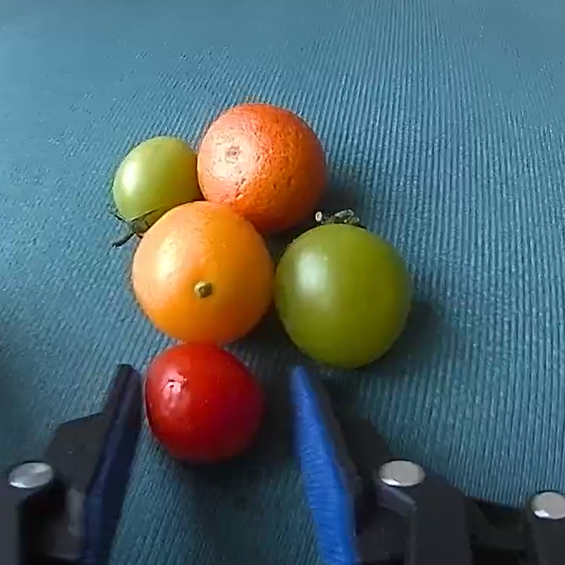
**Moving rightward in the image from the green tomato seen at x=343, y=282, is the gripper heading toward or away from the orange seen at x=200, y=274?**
Away from.

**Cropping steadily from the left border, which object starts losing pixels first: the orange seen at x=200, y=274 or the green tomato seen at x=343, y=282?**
The orange.

